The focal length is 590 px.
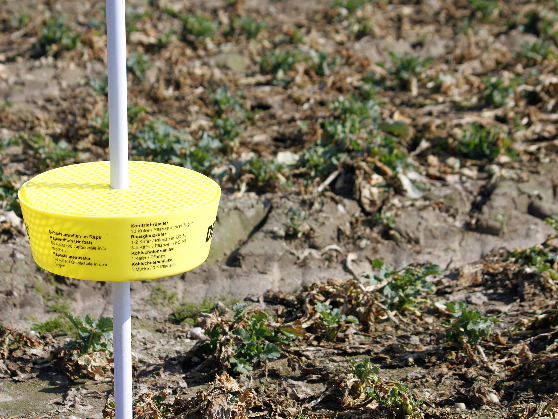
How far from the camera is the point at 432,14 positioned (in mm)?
10003

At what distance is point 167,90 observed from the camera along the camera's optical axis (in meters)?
7.01

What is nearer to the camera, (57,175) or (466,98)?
(57,175)

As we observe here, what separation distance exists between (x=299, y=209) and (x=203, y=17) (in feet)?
16.4

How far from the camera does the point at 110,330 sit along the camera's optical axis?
3.36 metres

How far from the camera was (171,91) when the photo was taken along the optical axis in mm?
7038

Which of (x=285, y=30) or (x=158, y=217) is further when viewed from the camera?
(x=285, y=30)

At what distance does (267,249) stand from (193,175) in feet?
7.31

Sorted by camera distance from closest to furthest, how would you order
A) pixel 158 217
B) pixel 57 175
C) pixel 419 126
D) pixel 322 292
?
1. pixel 158 217
2. pixel 57 175
3. pixel 322 292
4. pixel 419 126

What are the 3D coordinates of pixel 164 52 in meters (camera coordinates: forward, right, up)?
(7.83, -1.53, 2.09)

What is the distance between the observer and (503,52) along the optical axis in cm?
862

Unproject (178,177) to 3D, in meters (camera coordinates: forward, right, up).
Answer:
(2.41, -0.41, 0.13)

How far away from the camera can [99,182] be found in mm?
2262

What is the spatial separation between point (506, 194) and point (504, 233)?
1.43 ft

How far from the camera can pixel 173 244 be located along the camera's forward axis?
204cm

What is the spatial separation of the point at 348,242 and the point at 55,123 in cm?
338

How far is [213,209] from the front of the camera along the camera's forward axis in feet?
7.11

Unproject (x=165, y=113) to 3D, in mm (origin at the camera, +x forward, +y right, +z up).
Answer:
(6519, -1266, 1063)

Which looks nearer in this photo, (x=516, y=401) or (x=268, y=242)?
(x=516, y=401)

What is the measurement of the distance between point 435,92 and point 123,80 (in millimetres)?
6124

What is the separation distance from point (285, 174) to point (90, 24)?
4670mm

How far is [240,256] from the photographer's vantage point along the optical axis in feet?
14.9

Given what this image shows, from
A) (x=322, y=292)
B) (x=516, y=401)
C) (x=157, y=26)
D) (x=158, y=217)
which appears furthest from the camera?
(x=157, y=26)
